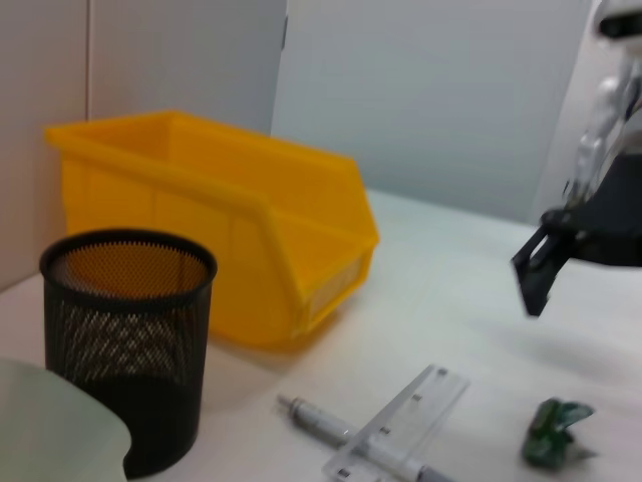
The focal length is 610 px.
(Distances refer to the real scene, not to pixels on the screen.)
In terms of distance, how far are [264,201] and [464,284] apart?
0.937ft

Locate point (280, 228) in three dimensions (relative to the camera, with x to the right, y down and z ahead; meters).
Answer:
(-0.029, -0.013, 0.523)

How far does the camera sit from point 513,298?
575 mm

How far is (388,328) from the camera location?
487 mm

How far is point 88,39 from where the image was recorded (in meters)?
0.472

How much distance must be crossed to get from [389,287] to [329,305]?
0.133 meters

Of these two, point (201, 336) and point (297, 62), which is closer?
point (201, 336)

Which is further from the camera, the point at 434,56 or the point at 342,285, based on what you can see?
the point at 434,56

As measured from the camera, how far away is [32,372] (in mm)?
281

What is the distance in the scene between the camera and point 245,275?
40.2 cm

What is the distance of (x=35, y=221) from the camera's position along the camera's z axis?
1.532 feet

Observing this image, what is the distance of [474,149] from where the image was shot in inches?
34.47

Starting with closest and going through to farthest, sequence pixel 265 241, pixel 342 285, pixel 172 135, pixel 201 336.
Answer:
pixel 201 336 → pixel 265 241 → pixel 342 285 → pixel 172 135

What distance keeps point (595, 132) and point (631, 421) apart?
75.63 inches

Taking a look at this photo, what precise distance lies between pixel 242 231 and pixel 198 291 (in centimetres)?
10.3

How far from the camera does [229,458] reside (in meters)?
0.332

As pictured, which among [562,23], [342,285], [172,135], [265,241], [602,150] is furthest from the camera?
[602,150]

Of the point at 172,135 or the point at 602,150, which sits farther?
the point at 602,150

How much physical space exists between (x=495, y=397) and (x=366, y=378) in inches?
3.49

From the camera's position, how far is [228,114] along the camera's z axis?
2.412 feet

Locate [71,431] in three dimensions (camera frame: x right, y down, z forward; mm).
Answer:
(-105, 82, 268)

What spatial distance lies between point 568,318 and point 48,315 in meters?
0.442

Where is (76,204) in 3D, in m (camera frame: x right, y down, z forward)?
(-0.174, -0.028, 0.451)
